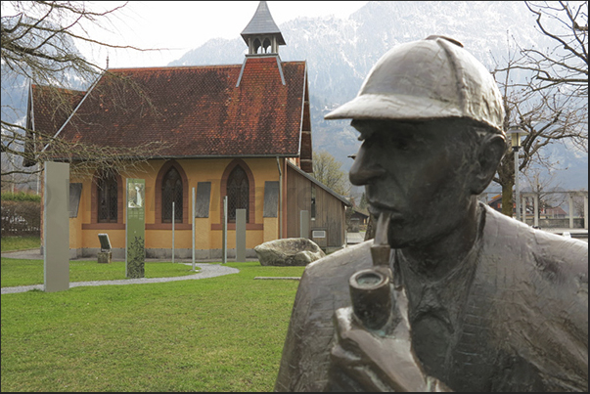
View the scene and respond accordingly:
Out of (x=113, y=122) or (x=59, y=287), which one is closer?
(x=59, y=287)

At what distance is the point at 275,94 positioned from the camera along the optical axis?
28344 millimetres

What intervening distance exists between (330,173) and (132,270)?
171 ft

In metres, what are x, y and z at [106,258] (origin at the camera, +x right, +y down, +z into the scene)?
(-7.90, 2.58, 22.38)

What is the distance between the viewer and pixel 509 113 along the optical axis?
1944 cm

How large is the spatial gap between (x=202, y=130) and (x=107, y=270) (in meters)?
10.6

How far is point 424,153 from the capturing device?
5.10 feet

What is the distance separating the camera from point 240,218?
22297 mm

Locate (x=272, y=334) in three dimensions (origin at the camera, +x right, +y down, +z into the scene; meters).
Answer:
(-0.37, 2.28, 8.84)

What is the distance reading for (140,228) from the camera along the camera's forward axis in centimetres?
1708

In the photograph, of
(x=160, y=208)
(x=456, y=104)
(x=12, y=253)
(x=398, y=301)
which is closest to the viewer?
(x=398, y=301)

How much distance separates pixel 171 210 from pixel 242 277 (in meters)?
12.7

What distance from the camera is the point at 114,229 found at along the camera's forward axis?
27422 millimetres

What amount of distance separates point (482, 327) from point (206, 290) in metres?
12.1

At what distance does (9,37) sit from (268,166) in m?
17.4

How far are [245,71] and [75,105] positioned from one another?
31.4ft

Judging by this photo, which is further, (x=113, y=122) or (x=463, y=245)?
(x=113, y=122)

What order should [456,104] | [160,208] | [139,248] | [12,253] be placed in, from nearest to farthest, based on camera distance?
[456,104] < [12,253] < [139,248] < [160,208]

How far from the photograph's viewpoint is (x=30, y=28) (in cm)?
1177

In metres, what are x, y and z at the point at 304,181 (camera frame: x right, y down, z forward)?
(0.53, -0.84, 28.83)

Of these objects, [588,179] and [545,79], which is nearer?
[588,179]

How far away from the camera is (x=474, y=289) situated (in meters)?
1.66

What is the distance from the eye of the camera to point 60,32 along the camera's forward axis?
1238 centimetres
